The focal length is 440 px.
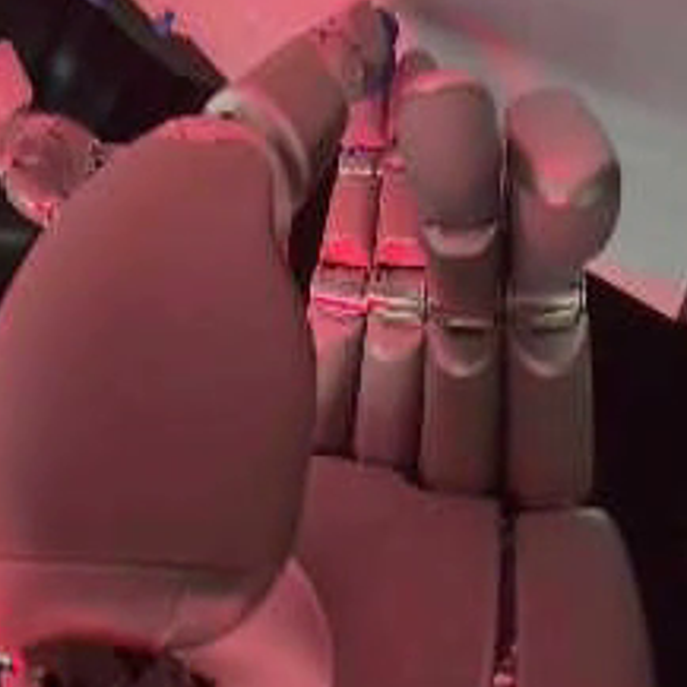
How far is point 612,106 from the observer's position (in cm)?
9.6

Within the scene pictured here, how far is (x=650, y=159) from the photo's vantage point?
104mm

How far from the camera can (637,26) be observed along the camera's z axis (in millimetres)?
70

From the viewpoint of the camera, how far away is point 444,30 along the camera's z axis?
0.114 meters

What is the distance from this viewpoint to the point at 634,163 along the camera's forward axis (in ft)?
0.361

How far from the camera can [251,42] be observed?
0.238 metres

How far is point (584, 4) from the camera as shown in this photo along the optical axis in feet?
0.244

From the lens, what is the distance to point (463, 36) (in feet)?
0.367

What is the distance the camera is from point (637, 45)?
7.4 centimetres
